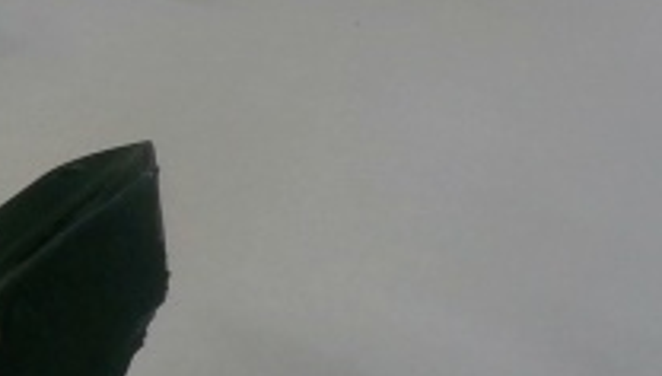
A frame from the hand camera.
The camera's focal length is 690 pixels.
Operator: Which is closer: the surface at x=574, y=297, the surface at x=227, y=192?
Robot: I'd say the surface at x=574, y=297.
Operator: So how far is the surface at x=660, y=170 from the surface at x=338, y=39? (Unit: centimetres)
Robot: 15.9 cm or so.
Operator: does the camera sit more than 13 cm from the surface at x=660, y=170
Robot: yes
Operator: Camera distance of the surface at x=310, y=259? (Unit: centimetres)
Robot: Somewhere near 23.0 cm.
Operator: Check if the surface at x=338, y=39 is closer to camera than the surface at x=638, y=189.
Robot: no
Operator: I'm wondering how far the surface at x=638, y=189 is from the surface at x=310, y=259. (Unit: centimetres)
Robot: Around 11.3 cm.
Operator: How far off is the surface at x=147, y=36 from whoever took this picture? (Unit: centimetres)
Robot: 35.2 cm, roughly.
